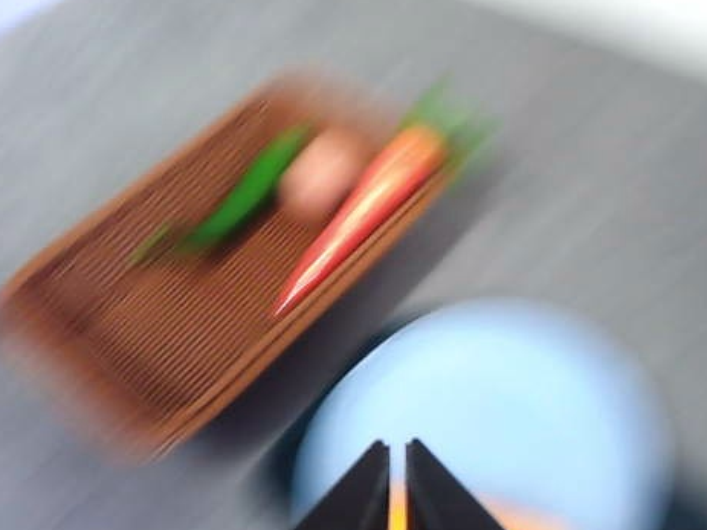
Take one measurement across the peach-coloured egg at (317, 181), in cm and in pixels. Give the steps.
Real span ~ 8.3 cm
Endpoints: (292, 215), (353, 133)
Span in pixels = sqrt((353 - 292)**2 + (215 - 133)**2) = 102 px
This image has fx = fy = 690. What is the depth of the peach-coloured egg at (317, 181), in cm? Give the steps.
Distance = focal length * real span / span in pixels = 690 * 8.3 / 102 = 56.1 cm
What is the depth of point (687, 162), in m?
0.576
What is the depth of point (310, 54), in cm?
70.7
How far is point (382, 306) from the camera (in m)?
0.516
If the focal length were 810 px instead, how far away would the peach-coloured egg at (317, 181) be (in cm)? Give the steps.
Distance = focal length * real span / span in pixels = 810 * 8.3 / 102 = 65.9 cm
